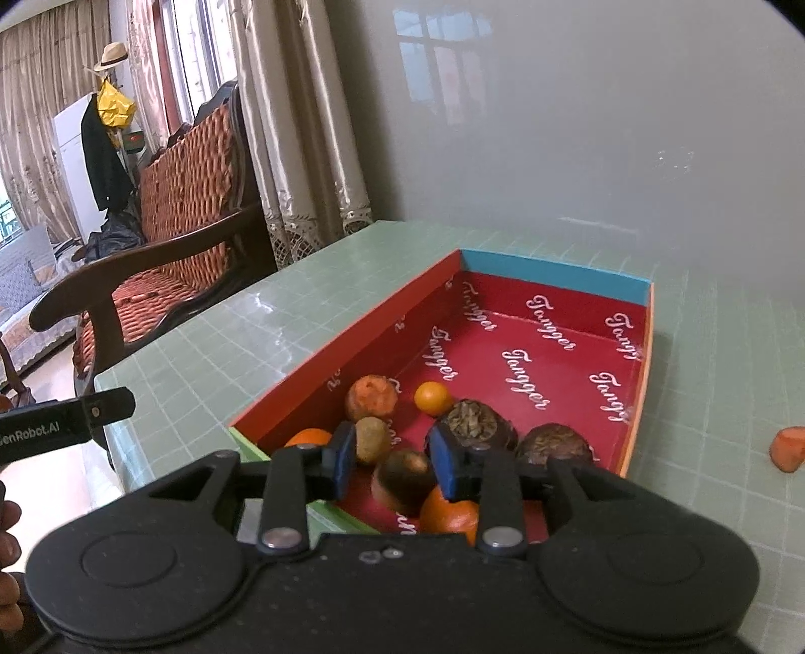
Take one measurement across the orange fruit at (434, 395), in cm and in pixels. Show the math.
Real size ≈ 2.1 cm
Opposite edges: (420, 410), (445, 386)
Apparent size = √((445 - 420)² + (410 - 386)²) = 35 px
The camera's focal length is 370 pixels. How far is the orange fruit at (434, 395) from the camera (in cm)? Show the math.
Depth = focal length · real size / apparent size = 370 · 2.1 / 35 = 22.2 cm
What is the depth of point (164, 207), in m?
1.222
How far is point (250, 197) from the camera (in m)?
0.740
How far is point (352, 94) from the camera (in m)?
0.591
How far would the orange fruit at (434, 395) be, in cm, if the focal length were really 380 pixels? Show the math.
Depth = focal length · real size / apparent size = 380 · 2.1 / 35 = 22.8 cm
